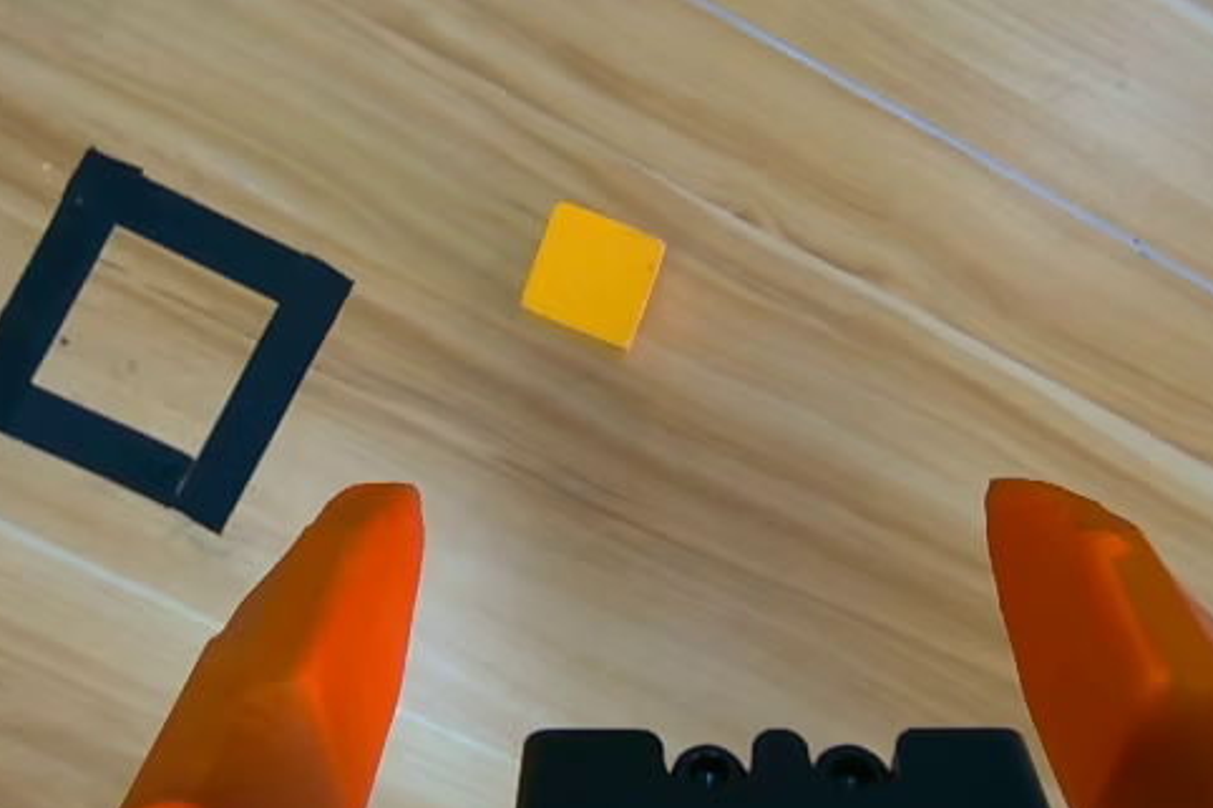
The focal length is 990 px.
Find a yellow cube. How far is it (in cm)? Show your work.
Position in the image: (597, 265)
Opposite edges: (539, 253), (649, 297)
Size in the image = sqrt((649 - 539)**2 + (297 - 253)**2) = 118 px
Real size ~ 3.9 cm
Distance = focal length * real size / size in the image = 990 * 3.9 / 118 = 32.7 cm
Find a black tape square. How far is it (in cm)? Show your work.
Position in the image: (109, 195)
Opposite edges: (22, 278), (285, 410)
Size in the image = sqrt((285 - 22)**2 + (410 - 278)**2) = 294 px
Real size ~ 10.1 cm
Distance = focal length * real size / size in the image = 990 * 10.1 / 294 = 34.0 cm
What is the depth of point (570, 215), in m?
0.325
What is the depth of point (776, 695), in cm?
37.4
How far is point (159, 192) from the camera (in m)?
0.348
